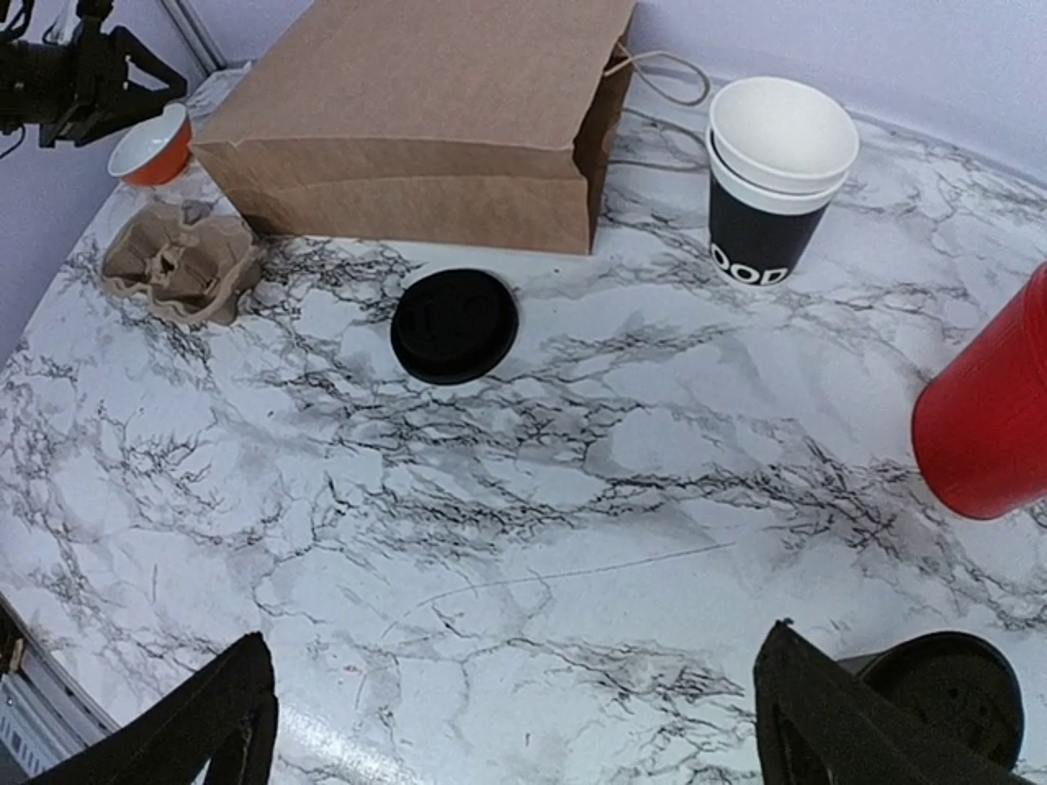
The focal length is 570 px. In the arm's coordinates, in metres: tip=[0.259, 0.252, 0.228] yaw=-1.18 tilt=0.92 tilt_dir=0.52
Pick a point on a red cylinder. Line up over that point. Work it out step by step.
Red cylinder: at (979, 417)
Going straight down, the gripper lands at: (582, 654)
Error right in the picture ≈ 0.226 m
Error up in the picture ≈ 0.087 m
Picture right, in the arm's axes = (cos(yaw), sin(yaw)) = (cos(-1.18), sin(-1.18)) = (0.381, -0.925)
Picture up, in the arm's axes = (-sin(yaw), cos(yaw)) = (0.925, 0.381)
Move = error right * picture right + error up * picture up = 0.226 * (0.381, -0.925) + 0.087 * (0.925, 0.381) = (0.167, -0.176) m
Target = tip + move = (0.259, 0.252) + (0.167, -0.176) = (0.426, 0.076) m
Distance to move = sqrt(0.167^2 + (-0.176)^2) = 0.243 m
Lined up before moving (within 0.02 m)? 0.243 >= 0.02, so no
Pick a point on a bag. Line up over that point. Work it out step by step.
Bag: at (434, 121)
Going straight down, the gripper lands at: (582, 654)
Error right in the picture ≈ -0.062 m
Error up in the picture ≈ 0.294 m
Picture right, in the arm's axes = (cos(yaw), sin(yaw)) = (cos(-1.18), sin(-1.18)) = (0.381, -0.925)
Picture up, in the arm's axes = (-sin(yaw), cos(yaw)) = (0.925, 0.381)
Move = error right * picture right + error up * picture up = -0.062 * (0.381, -0.925) + 0.294 * (0.925, 0.381) = (0.248, 0.169) m
Target = tip + move = (0.259, 0.252) + (0.248, 0.169) = (0.507, 0.421) m
Distance to move = sqrt(0.248^2 + 0.169^2) = 0.300 m
Lined up before moving (within 0.02 m)? 0.300 >= 0.02, so no
